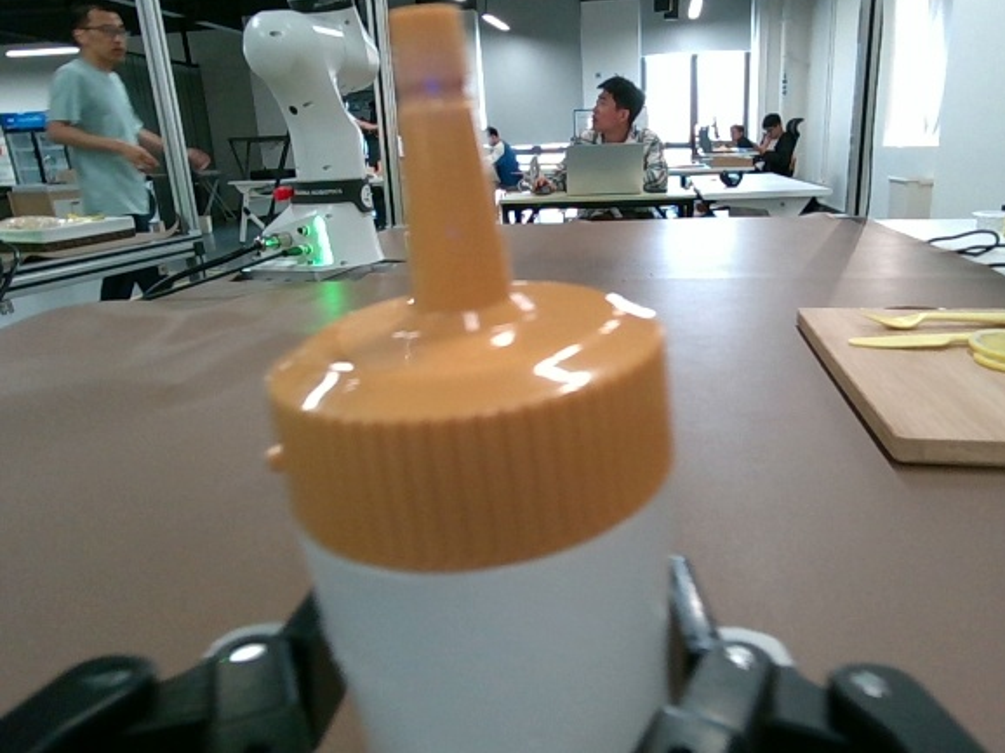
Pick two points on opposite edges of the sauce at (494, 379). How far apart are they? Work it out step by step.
Actual span ≈ 5.7 cm
Edge pixels: (268, 379), (666, 379)
Span in pixels = 666 - 268 = 398 px
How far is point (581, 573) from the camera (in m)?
0.091
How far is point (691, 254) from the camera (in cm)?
114.7
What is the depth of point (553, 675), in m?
0.094
